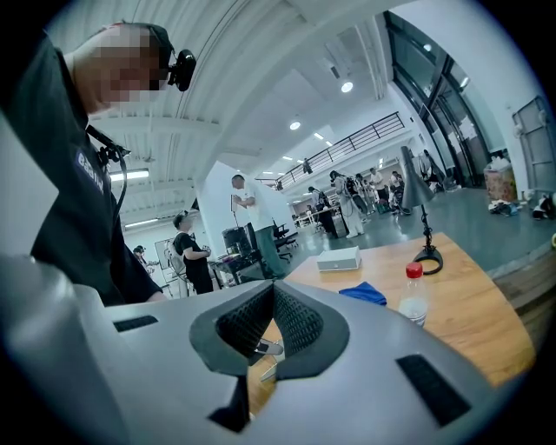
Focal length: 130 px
Input: Please report the distance between the lens and the spot at pixel (234, 234).
Output: roughly 292 cm
Input: Checking: how far is the spot at pixel (296, 171) from my camera right now?
Output: roughly 546 cm
Input: How far back from the lens is the spot at pixel (298, 176)?
Output: roughly 545 cm
Input: What's the z-distance of the spot at pixel (227, 122) from the camera?
Output: roughly 158 cm
Input: Please tell me whether the spot at pixel (200, 263) or the spot at pixel (309, 276) is farther from the camera.
Output: the spot at pixel (200, 263)
Input: Tell me how far into the scene the spot at pixel (222, 136) sits, measured from the camera.
Output: roughly 175 cm
